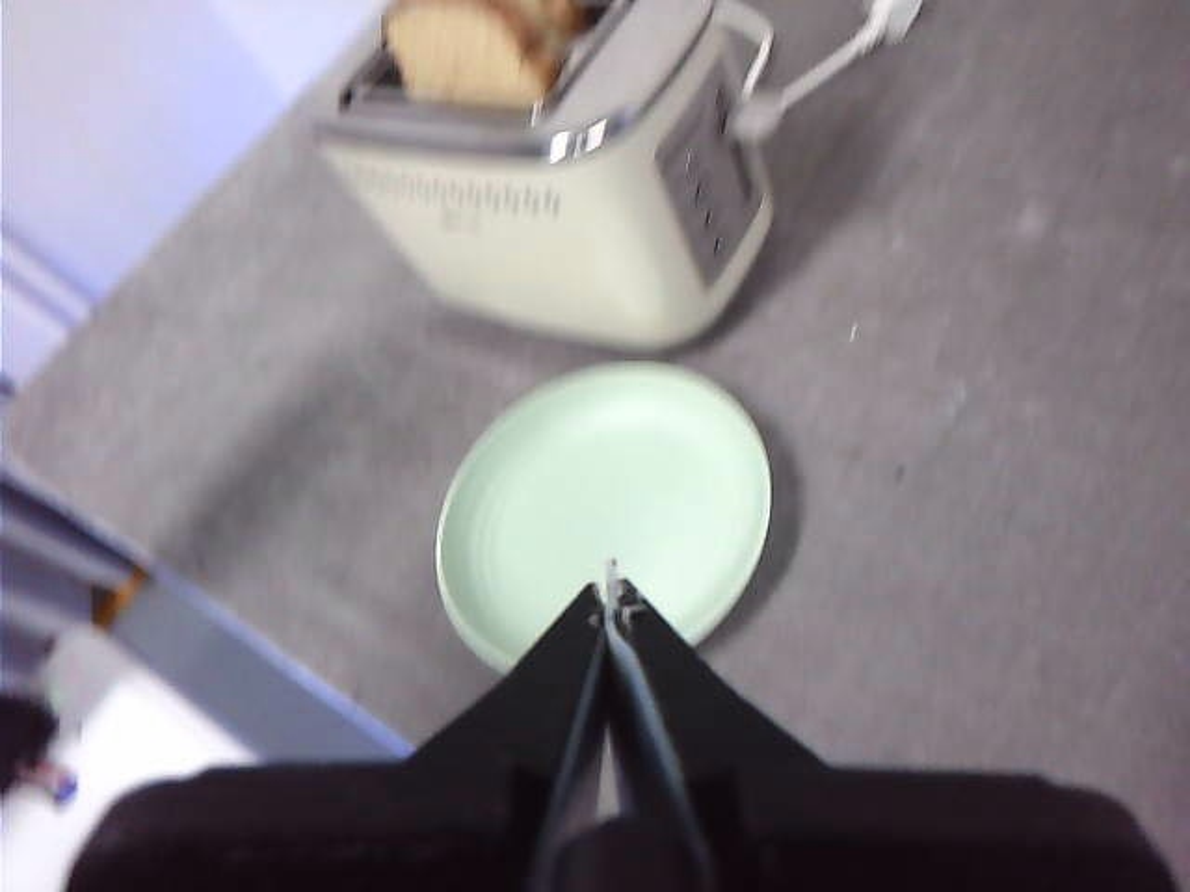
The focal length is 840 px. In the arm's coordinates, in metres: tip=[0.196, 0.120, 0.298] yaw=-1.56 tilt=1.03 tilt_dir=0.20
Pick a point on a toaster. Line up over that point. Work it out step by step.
Toaster: at (601, 214)
Going straight down, the gripper lands at: (806, 889)
Offset right in the picture: about -0.050 m
Offset up in the picture: about 0.289 m
Picture right, in the arm's axes = (cos(yaw), sin(yaw)) = (cos(-1.56), sin(-1.56)) = (0.011, -1.000)
Picture up, in the arm's axes = (-sin(yaw), cos(yaw)) = (1.000, 0.011)
Move = offset right * picture right + offset up * picture up = -0.050 * (0.011, -1.000) + 0.289 * (1.000, 0.011) = (0.288, 0.053) m
Goal = tip + move = (0.196, 0.120) + (0.288, 0.053) = (0.484, 0.173) m
Length of the move = sqrt(0.288^2 + 0.053^2) = 0.293 m
Lined up already (within 0.02 m)? 0.293 >= 0.02, so no
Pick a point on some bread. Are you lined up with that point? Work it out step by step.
Bread: at (460, 51)
Going straight down, the gripper lands at: (806, 889)
Offset right in the picture: about -0.109 m
Offset up in the picture: about 0.368 m
Picture right, in the arm's axes = (cos(yaw), sin(yaw)) = (cos(-1.56), sin(-1.56)) = (0.011, -1.000)
Picture up, in the arm's axes = (-sin(yaw), cos(yaw)) = (1.000, 0.011)
Move = offset right * picture right + offset up * picture up = -0.109 * (0.011, -1.000) + 0.368 * (1.000, 0.011) = (0.367, 0.113) m
Goal = tip + move = (0.196, 0.120) + (0.367, 0.113) = (0.563, 0.233) m
Length of the move = sqrt(0.367^2 + 0.113^2) = 0.384 m
Lined up (within 0.02 m)? 0.384 >= 0.02, so no
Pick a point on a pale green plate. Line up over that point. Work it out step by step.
Pale green plate: at (629, 463)
Going straight down, the gripper lands at: (806, 889)
Offset right in the picture: about -0.074 m
Offset up in the picture: about 0.228 m
Picture right, in the arm's axes = (cos(yaw), sin(yaw)) = (cos(-1.56), sin(-1.56)) = (0.011, -1.000)
Picture up, in the arm's axes = (-sin(yaw), cos(yaw)) = (1.000, 0.011)
Move = offset right * picture right + offset up * picture up = -0.074 * (0.011, -1.000) + 0.228 * (1.000, 0.011) = (0.227, 0.077) m
Goal = tip + move = (0.196, 0.120) + (0.227, 0.077) = (0.423, 0.197) m
Length of the move = sqrt(0.227^2 + 0.077^2) = 0.240 m
Lined up already (within 0.02 m)? 0.240 >= 0.02, so no
